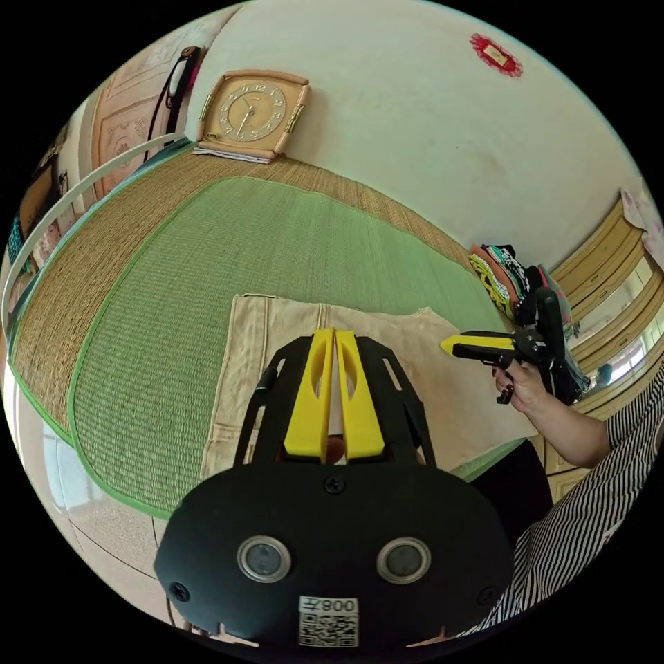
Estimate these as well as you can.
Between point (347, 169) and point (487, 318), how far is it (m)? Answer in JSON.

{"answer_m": 1.082}

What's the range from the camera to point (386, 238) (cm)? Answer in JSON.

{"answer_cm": 66.2}

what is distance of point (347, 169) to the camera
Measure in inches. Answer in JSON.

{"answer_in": 33.0}

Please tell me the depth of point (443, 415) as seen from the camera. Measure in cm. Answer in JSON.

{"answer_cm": 36.7}

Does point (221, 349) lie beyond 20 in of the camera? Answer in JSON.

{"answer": false}

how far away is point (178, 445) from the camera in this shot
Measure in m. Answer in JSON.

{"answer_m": 0.187}

